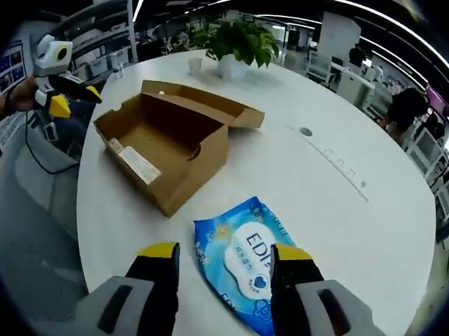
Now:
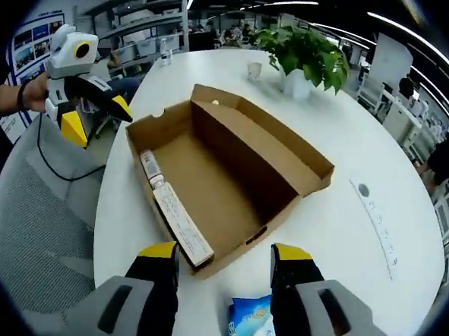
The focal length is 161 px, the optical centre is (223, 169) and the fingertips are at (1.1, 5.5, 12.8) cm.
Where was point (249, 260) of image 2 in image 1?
[202, 195]
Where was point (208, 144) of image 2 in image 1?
[159, 126]
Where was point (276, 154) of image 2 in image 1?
[212, 112]
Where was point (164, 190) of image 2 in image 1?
[126, 150]
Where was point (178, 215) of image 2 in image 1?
[137, 161]
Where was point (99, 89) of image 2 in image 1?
[75, 82]
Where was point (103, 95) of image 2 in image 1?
[78, 86]
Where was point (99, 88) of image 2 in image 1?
[75, 82]
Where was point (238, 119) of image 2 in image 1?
[182, 100]
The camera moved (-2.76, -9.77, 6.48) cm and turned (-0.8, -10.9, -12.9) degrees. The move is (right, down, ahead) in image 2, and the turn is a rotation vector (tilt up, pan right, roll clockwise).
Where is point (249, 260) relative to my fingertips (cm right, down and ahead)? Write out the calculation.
In image 1: (202, 195)
Lens distortion: too large to triangulate
Depth ≈ 21.0 cm
Right of the camera ≈ 3.9 cm
Down from the camera ≈ 13.5 cm
From the fingertips = (right, down, depth) - fingertips = (3.9, 13.5, 21.0) - (1.1, 5.5, 12.8) = (2.8, 8.0, 8.2) cm
If I closed now, would that point be between the fingertips? no
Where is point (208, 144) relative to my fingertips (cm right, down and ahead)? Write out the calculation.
In image 1: (159, 126)
Lens distortion: too large to triangulate
Depth ≈ 34.5 cm
Right of the camera = (x - centre x) · depth / focal length = (208 - 223) · 34.5 / 161 = -3.2 cm
Down from the camera = (y - centre y) · depth / focal length = (144 - 169) · 34.5 / 161 = -5.4 cm
From the fingertips = (right, down, depth) - fingertips = (-3.2, -5.4, 34.5) - (1.1, 5.5, 12.8) = (-4.3, -10.9, 21.7) cm
If I closed now, would that point be between the fingertips? no
